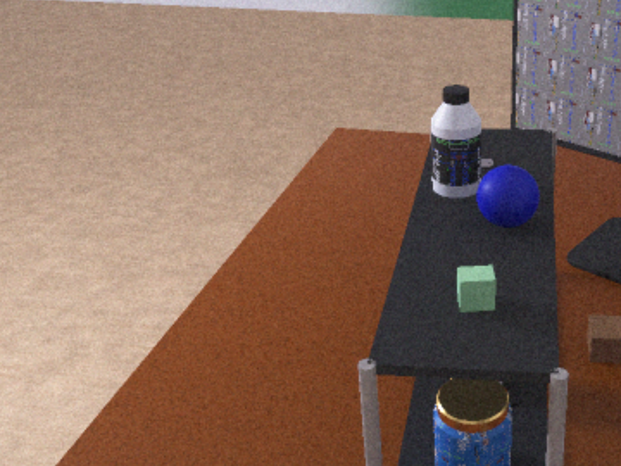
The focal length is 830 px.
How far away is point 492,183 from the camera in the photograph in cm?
84.3

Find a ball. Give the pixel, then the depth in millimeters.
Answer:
(508,195), 832 millimeters

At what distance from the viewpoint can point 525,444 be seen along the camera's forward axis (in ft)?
2.964

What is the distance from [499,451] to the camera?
82.8 centimetres

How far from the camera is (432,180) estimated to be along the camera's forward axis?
98.7 cm

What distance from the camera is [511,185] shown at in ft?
2.732

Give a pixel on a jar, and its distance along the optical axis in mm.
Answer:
(473, 435), 813 mm

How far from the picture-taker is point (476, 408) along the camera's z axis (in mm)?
821

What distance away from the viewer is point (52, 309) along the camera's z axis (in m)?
2.740
